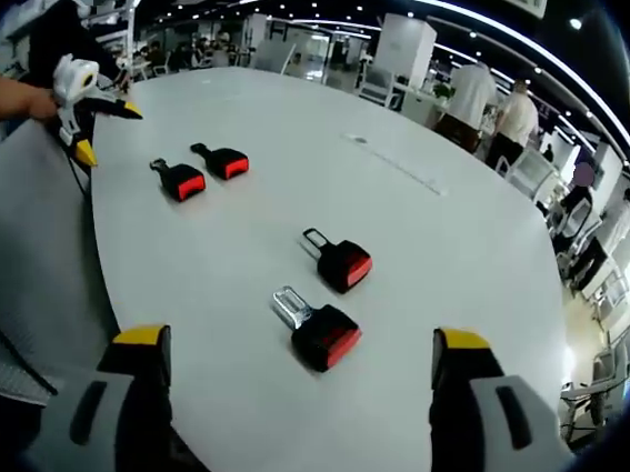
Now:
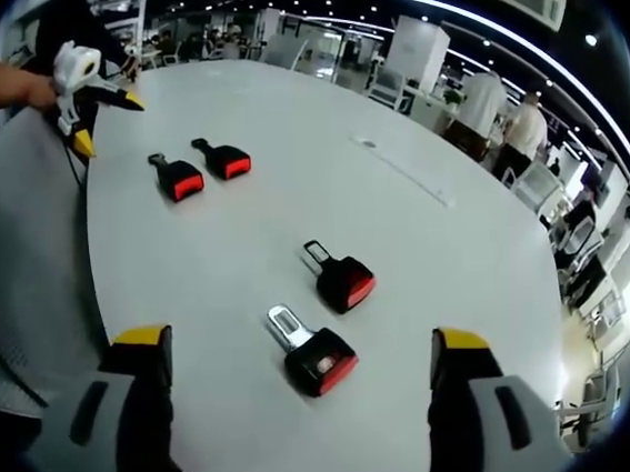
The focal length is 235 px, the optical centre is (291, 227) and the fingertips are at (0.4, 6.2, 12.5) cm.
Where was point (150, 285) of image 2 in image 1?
[157, 281]
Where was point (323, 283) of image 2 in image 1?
[323, 266]
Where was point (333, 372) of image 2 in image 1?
[339, 345]
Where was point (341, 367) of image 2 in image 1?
[346, 339]
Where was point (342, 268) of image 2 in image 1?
[340, 251]
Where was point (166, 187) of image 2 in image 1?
[169, 188]
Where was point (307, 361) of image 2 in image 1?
[313, 336]
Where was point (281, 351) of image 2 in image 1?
[287, 329]
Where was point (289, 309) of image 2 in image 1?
[293, 290]
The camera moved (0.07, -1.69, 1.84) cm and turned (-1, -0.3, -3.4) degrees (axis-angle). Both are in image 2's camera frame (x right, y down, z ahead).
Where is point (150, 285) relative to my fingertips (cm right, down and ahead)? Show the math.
In image 1: (157, 281)
Lens distortion: too large to triangulate
Estimated depth ≈ 20.1 cm
Right of the camera ≈ -14.2 cm
Down from the camera ≈ 5.9 cm
From the fingertips = (right, down, depth) - fingertips = (-14.2, 5.9, 20.1) - (0.4, 6.2, 12.5) = (-14.6, -0.3, 7.6) cm
Would closing now pinch that exact spot? no
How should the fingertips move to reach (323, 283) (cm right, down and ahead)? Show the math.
In image 1: (323, 266)
Lens distortion: too large to triangulate
Estimated depth ≈ 22.3 cm
Right of the camera ≈ 3.1 cm
Down from the camera ≈ 5.5 cm
From the fingertips = (right, down, depth) - fingertips = (3.1, 5.5, 22.3) - (0.4, 6.2, 12.5) = (2.7, -0.7, 9.8) cm
Would closing now pinch that exact spot? no
